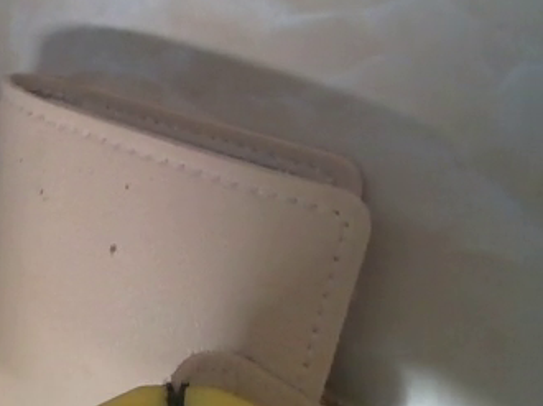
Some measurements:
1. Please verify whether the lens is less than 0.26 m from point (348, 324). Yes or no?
yes
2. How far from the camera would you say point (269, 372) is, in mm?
101 mm
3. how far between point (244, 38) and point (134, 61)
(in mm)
24 mm
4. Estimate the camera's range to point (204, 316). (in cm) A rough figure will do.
10 cm
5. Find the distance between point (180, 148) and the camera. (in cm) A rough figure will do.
10 cm
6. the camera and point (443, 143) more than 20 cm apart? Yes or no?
no
